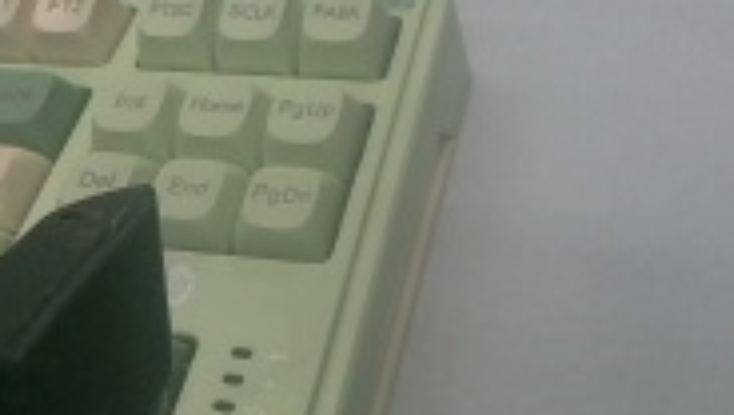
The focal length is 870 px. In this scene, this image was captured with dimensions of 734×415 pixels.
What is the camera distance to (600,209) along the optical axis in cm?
19.3

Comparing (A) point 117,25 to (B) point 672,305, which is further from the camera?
(A) point 117,25

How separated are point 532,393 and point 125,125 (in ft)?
0.318

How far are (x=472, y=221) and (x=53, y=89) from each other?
9.5cm

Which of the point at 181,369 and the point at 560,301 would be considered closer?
the point at 181,369

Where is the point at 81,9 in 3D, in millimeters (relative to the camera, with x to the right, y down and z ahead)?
(-63, -44, 199)

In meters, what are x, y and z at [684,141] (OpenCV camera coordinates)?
(0.075, -0.016, 0.202)

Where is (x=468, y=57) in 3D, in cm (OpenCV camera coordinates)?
(2.8, -4.0, 23.3)

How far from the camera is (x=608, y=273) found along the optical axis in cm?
18.2

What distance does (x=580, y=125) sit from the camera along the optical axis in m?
0.211

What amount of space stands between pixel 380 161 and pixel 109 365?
9.5 cm

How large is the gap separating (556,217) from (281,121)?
6.7 centimetres

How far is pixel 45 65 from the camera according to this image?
0.202 m

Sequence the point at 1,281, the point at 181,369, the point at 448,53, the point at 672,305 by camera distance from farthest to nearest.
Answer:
the point at 448,53, the point at 672,305, the point at 181,369, the point at 1,281

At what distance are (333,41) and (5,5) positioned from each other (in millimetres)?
80

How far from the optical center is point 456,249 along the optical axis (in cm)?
19.2

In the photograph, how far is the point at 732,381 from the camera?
0.532 ft

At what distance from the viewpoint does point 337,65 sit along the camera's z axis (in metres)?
0.184

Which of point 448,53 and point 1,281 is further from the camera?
point 448,53

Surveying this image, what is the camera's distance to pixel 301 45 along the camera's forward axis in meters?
0.184

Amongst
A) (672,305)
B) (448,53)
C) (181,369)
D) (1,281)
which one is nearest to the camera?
(1,281)

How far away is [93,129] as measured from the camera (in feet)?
0.596

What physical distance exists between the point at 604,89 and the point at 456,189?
1.89 inches
